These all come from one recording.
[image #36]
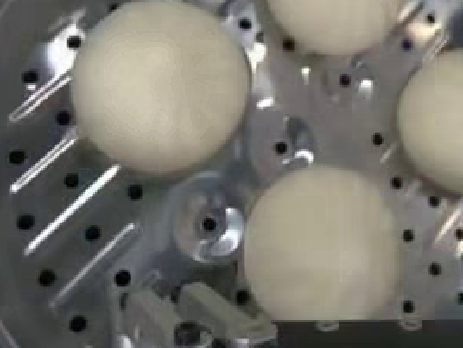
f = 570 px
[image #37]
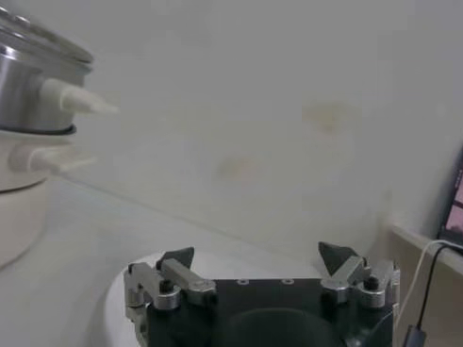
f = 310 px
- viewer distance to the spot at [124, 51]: 640 mm.
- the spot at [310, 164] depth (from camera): 682 mm.
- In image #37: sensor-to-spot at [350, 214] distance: 703 mm.
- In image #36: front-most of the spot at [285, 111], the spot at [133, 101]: The spot at [133, 101].
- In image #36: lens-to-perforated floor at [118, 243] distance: 265 mm.
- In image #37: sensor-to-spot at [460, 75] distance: 690 mm.
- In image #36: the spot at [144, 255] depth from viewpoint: 266 mm.
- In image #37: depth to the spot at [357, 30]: 661 mm.
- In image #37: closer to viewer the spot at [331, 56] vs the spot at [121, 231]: The spot at [121, 231].
